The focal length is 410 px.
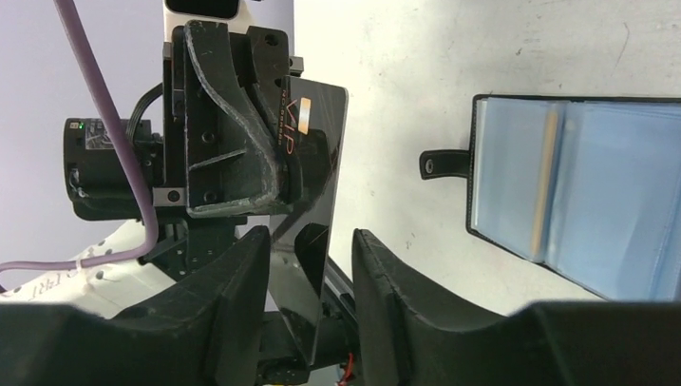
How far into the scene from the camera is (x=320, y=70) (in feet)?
1.908

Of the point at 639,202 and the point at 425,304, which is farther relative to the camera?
the point at 639,202

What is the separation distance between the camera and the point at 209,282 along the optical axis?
89mm

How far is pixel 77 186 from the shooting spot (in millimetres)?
251

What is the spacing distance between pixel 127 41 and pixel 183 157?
1.695ft

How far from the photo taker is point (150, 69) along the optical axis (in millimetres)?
642

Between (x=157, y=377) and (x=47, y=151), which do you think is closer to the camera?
(x=157, y=377)

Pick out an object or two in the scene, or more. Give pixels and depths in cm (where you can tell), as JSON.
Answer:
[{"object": "narrow tan strip", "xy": [541, 184], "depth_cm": 24.8}, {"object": "black card", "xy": [321, 165]}]

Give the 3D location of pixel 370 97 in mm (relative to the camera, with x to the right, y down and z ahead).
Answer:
(33, -104, 450)

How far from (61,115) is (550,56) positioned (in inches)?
26.17

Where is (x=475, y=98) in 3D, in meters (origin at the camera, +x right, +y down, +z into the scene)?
(0.097, -0.068, 0.301)

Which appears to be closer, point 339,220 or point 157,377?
point 157,377

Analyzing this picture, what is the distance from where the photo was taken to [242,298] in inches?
3.47

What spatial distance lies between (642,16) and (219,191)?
0.216 metres

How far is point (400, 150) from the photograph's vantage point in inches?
16.02

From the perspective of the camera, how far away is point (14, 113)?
583mm

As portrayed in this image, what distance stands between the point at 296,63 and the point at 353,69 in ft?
0.808

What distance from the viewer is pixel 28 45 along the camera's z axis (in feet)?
1.862
